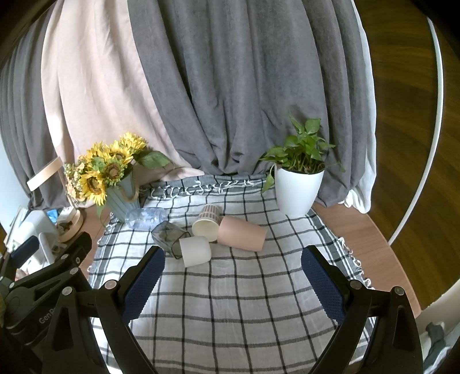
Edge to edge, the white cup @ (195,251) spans 64 millimeters.
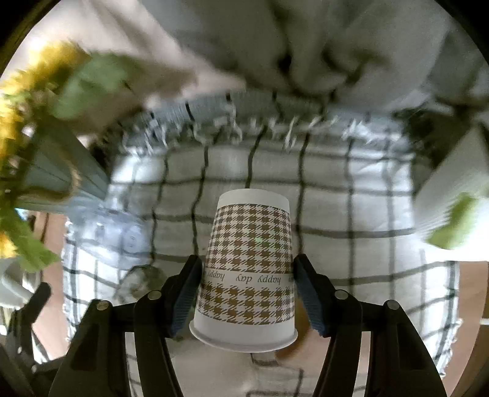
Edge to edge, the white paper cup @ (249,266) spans 51 millimeters.
